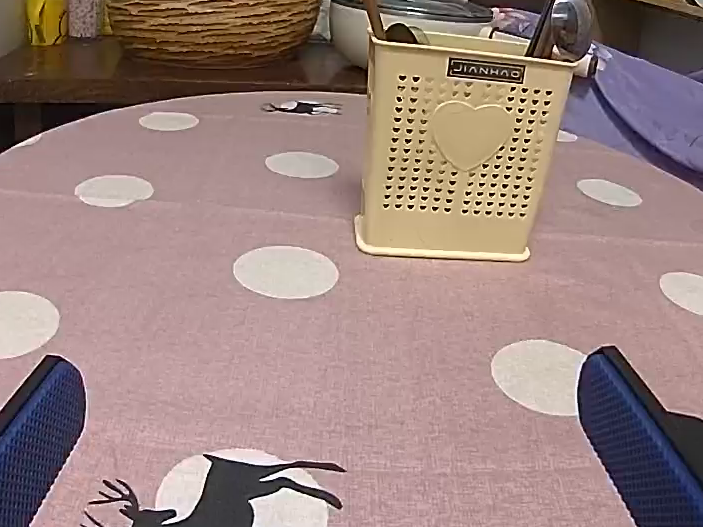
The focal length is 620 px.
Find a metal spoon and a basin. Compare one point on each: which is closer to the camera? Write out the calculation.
Metal spoon: pixel (568, 28), depth ≈ 39.3 cm
Basin: pixel (213, 15), depth ≈ 88.9 cm
Depths: 39.3 < 88.9
Closer: metal spoon
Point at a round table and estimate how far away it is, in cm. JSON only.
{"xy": [156, 328], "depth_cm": 33.8}
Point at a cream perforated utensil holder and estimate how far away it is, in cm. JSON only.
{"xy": [461, 153], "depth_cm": 41.4}
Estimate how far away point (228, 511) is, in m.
0.224
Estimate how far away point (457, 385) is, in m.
0.315
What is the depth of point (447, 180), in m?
0.425
